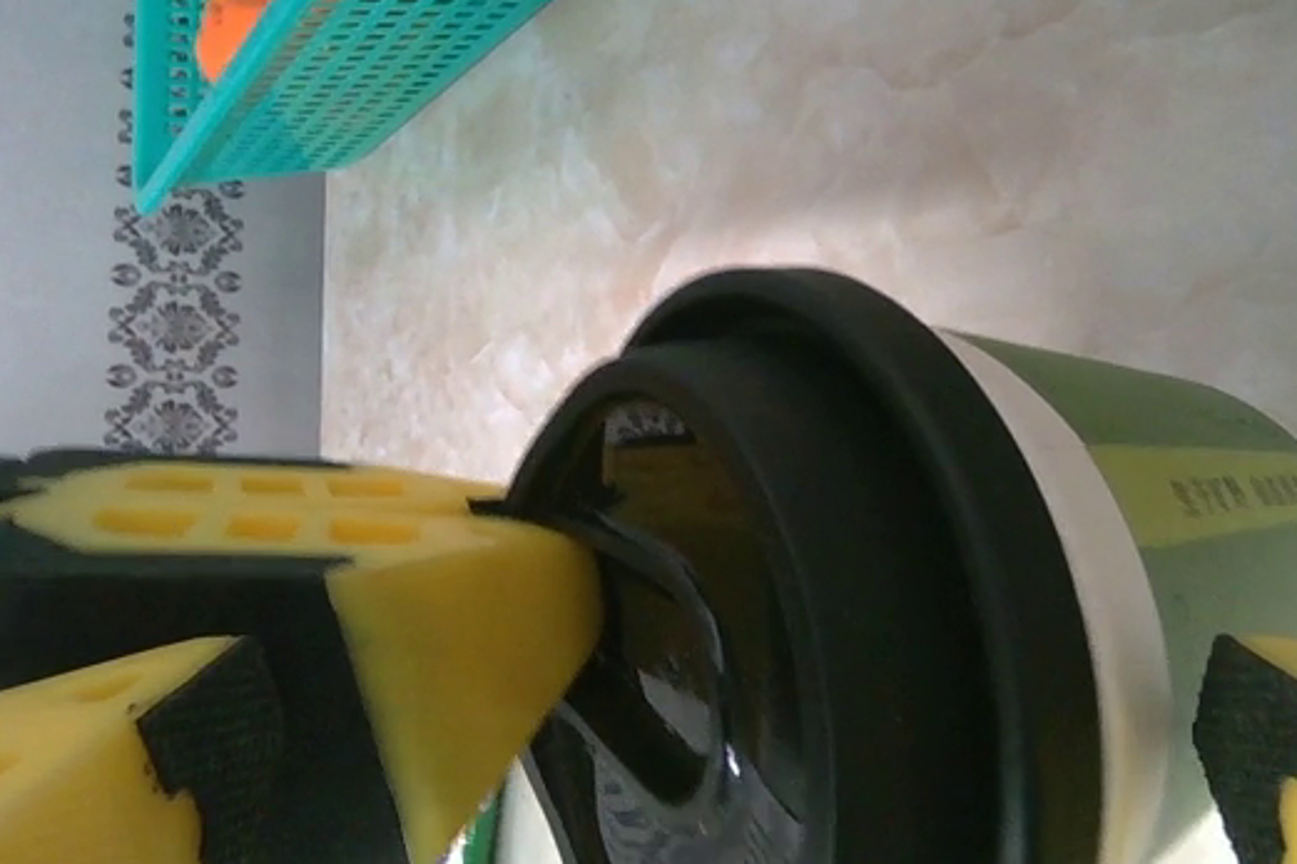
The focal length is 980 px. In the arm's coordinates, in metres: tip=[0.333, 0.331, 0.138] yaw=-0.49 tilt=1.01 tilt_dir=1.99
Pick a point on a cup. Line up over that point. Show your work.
Cup: at (1183, 506)
Going straight down, the gripper lands at: (747, 685)
Gap right in the image ≈ 0.016 m
Gap up in the image ≈ 0.015 m
Image right, in the arm's axes = (cos(yaw), sin(yaw)) = (cos(-0.49), sin(-0.49)) = (0.882, -0.471)
Image up, in the arm's axes = (-sin(yaw), cos(yaw)) = (0.471, 0.882)
Move = gap right · image right + gap up · image up = 0.016 · (0.882, -0.471) + 0.015 · (0.471, 0.882) = (0.021, 0.006) m
Goal = tip + move = (0.333, 0.331) + (0.021, 0.006) = (0.354, 0.337) m
Distance to move = √(0.021² + 0.006²) = 0.022 m
Lined up already (within 0.02 m)? 0.022 ≥ 0.02, so no
